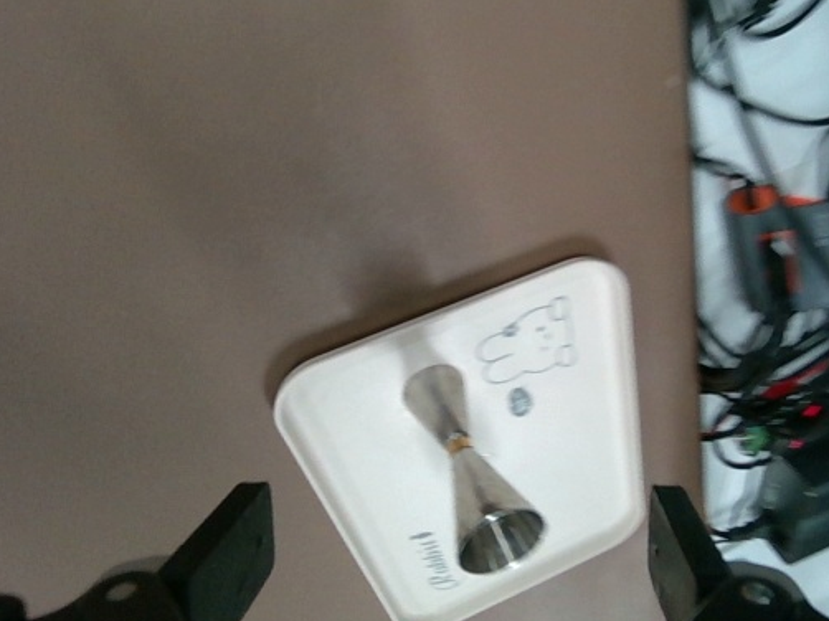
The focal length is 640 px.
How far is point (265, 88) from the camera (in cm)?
27.5
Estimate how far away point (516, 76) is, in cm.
31.5
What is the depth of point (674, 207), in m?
0.397
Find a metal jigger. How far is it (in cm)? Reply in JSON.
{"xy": [501, 526], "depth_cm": 30.7}
